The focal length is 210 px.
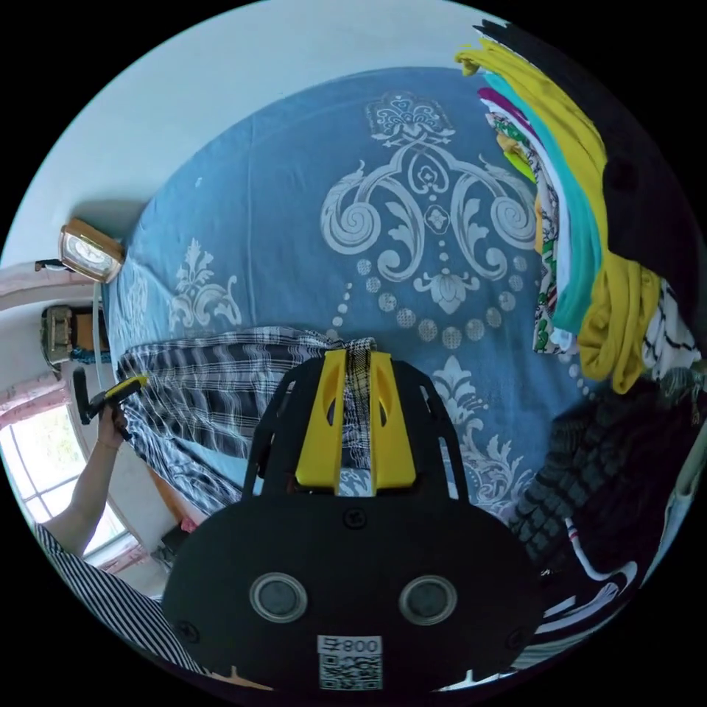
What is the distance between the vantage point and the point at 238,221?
20.9 cm

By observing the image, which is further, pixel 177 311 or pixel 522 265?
pixel 177 311

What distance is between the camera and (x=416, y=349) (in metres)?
0.178

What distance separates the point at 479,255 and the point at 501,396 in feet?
0.417

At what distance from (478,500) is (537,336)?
188 millimetres

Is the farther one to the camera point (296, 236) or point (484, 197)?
point (296, 236)

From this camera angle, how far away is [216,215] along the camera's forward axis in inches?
8.58

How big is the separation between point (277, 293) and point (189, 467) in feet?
1.584

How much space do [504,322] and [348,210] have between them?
0.178m

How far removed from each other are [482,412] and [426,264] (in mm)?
143

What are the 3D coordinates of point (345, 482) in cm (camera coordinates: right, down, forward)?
(-1.3, 14.8, 23.0)

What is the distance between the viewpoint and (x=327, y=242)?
18.4 centimetres

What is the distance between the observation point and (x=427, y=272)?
0.536ft

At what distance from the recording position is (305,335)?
204mm

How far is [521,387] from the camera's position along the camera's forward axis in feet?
0.507

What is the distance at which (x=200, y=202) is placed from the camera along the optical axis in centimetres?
22.3

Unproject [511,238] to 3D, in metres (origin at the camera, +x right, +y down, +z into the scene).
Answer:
(0.139, -0.109, 0.135)

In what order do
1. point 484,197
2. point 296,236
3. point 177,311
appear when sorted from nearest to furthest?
point 484,197
point 296,236
point 177,311

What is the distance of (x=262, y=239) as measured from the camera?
0.669ft

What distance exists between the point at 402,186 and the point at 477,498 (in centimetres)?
33.6

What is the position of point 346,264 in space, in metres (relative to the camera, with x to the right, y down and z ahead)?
(-0.009, -0.091, 0.183)

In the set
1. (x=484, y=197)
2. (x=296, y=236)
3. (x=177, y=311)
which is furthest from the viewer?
(x=177, y=311)
